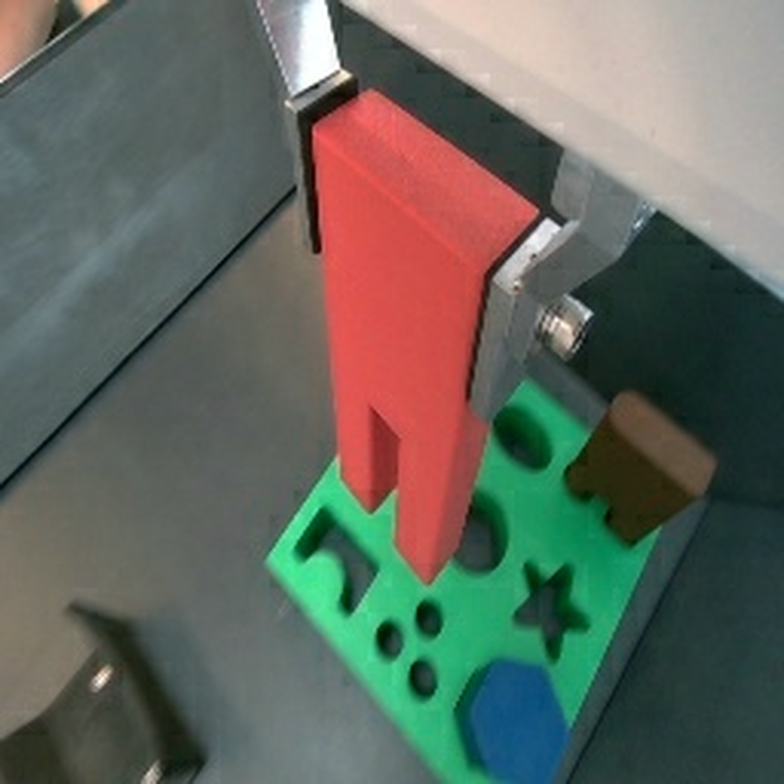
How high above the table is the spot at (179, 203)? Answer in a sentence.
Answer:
Its height is 1.8 inches.
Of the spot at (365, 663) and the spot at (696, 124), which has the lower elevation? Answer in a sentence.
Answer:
The spot at (365, 663) is lower.
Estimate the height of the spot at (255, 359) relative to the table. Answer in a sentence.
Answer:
Its height is 0.0 inches.
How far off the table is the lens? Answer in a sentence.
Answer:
The camera is at 16.9 inches.
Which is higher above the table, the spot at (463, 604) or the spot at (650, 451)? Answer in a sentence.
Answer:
The spot at (650, 451) is higher.
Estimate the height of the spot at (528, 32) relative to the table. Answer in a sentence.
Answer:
It's 15.0 inches up.
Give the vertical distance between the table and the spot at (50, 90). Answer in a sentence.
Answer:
Its height is 5.2 inches.
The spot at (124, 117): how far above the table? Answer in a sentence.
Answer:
It's 3.9 inches up.
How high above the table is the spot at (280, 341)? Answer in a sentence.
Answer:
Its height is 0.0 inches.
